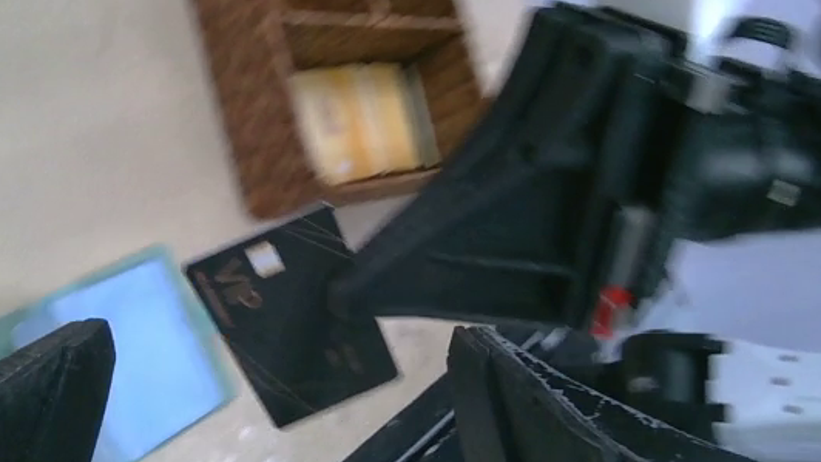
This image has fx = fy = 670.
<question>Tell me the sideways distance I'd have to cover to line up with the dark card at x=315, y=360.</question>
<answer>right: 0.8 cm</answer>
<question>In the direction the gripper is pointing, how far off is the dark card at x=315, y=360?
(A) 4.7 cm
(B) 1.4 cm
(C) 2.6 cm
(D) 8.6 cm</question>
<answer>A</answer>
